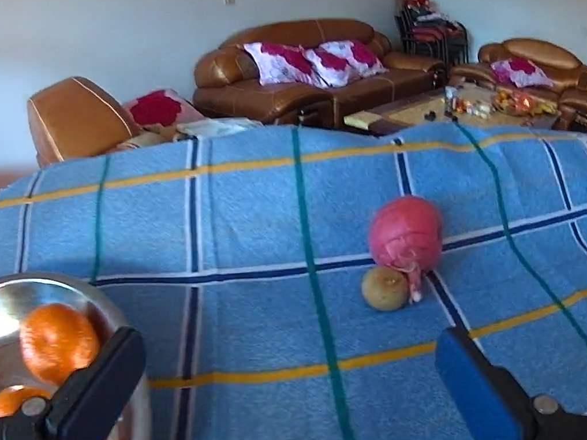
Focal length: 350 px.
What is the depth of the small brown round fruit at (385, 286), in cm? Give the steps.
Actual span: about 2.6 cm
Endpoints: (385, 266), (385, 310)
Span in the image = 310 - 266 = 44 px
Distance = focal length * actual span / span in the image = 350 * 2.6 / 44 = 20.7 cm
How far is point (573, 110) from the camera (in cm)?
204.8
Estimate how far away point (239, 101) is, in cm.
204.2
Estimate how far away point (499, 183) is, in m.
0.243
